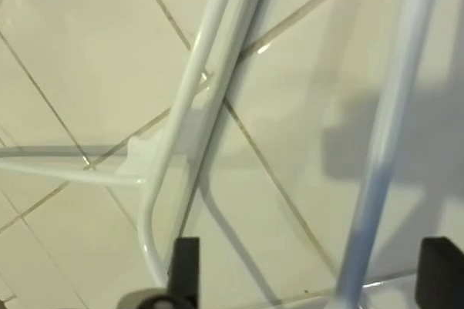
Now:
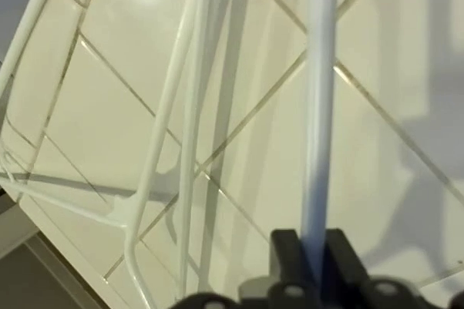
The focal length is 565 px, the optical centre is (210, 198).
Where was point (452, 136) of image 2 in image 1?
[313, 188]
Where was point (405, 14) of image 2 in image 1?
[289, 78]
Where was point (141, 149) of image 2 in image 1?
[34, 133]
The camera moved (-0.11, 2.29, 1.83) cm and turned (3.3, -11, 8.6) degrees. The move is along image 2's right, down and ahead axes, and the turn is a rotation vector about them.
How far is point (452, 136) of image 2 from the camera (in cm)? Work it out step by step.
Match in image 1: (313, 188)
Lens distortion: small
Corrected for the turn = (313, 188) rotated by (-3.3, 11, -8.6) degrees = (430, 196)
Parallax in y = 196 - 136 = 60 px
Pixels from centre = 196 - 198 = -2 px
Depth = (focal length × move down - pixels from centre × move ahead) / parallax = (565 × 2.29 - (-2) × 1.83) / 60 = (1293.85 - (-3.66)) / 60 = 1297.51 / 60 = 21.6 cm
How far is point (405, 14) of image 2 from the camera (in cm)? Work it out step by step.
Match in image 1: (289, 78)
Lens distortion: small
Corrected for the turn = (289, 78) rotated by (-3.3, 11, -8.6) degrees = (385, 88)
Parallax in y = 88 - 14 = 74 px
Pixels from centre = 88 - 198 = -110 px
Depth = (focal length × move down - pixels from centre × move ahead) / parallax = (565 × 2.29 - (-110) × 1.83) / 74 = (1293.85 - (-201.3)) / 74 = 1495.15 / 74 = 20.2 cm
